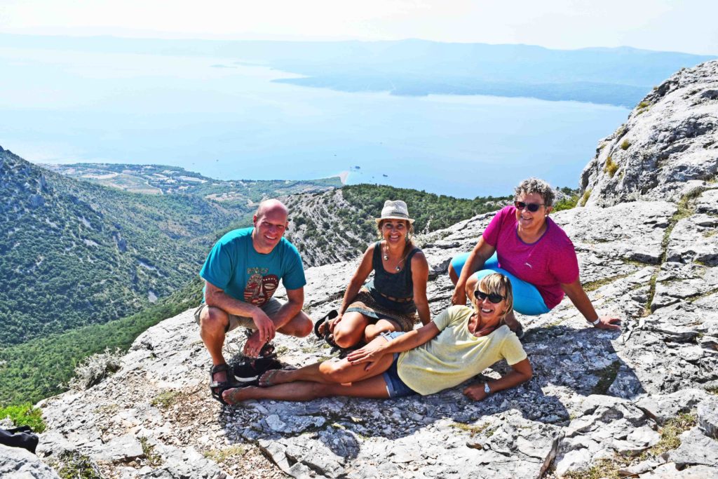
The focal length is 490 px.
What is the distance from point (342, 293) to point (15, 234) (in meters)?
84.4

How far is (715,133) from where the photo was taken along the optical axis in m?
10.7

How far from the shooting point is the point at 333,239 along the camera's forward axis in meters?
38.2

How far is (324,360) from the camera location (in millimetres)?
6355

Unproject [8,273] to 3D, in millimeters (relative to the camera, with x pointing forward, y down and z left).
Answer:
(67750, 4729, 48306)

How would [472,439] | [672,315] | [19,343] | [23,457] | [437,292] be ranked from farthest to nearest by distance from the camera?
[19,343], [437,292], [672,315], [472,439], [23,457]

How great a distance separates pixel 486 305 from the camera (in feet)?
15.8

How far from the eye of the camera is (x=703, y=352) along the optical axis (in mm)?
5086

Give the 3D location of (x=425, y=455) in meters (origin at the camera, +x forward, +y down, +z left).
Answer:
(4.36, 1.91, -0.59)

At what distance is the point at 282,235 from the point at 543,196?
2.98 metres

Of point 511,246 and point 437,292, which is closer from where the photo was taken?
point 511,246

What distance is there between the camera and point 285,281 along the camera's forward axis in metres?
5.96

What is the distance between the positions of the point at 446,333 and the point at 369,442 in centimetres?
132

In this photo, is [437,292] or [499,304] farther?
[437,292]

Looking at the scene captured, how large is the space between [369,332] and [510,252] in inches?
78.2

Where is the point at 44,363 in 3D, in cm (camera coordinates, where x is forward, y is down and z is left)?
(3403, 858, 2174)

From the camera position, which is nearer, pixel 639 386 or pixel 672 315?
pixel 639 386

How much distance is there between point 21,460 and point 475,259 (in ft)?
16.1

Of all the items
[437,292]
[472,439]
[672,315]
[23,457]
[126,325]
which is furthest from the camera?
[126,325]

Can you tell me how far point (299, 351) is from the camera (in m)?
6.83

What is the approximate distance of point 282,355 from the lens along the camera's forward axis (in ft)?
22.2

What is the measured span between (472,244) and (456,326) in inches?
201

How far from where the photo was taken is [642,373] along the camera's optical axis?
5082 mm
